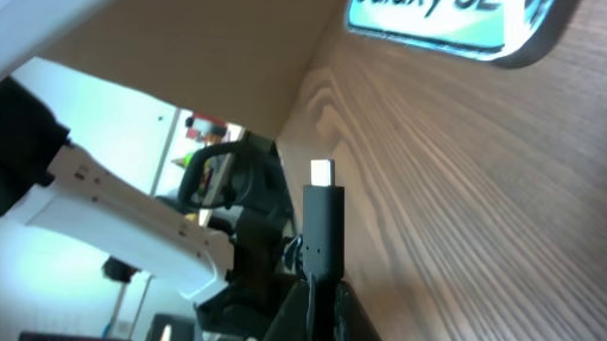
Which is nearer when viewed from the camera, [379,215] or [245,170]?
[379,215]

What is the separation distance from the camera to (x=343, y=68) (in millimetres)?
669

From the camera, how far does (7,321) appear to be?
2309mm

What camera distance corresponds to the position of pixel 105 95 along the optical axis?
2.08m

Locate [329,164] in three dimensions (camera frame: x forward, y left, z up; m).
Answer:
(0.097, -0.007, 0.002)

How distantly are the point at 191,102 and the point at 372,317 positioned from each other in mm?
605

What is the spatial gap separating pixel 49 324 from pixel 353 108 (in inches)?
101.68

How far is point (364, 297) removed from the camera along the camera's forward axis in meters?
0.44

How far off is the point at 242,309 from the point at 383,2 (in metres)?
0.38

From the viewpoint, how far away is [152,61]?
774 millimetres

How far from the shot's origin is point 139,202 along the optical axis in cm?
37.1

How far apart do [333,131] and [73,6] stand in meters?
0.46

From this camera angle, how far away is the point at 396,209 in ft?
1.39

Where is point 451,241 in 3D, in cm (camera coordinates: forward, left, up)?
(33.6, -13.2, -6.3)

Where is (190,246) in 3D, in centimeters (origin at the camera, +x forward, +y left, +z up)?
(38.9, 11.1, -7.5)

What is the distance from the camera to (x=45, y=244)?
2232 mm

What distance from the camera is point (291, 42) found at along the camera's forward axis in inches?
32.18

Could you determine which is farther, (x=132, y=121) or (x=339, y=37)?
(x=132, y=121)

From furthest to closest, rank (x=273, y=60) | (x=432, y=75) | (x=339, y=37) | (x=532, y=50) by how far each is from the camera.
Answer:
1. (x=273, y=60)
2. (x=339, y=37)
3. (x=432, y=75)
4. (x=532, y=50)

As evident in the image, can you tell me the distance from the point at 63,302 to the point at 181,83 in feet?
7.06

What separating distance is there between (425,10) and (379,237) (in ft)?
1.24

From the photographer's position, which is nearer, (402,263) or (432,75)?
(402,263)

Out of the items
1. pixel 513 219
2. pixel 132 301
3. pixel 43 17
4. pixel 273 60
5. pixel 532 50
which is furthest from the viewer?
pixel 132 301
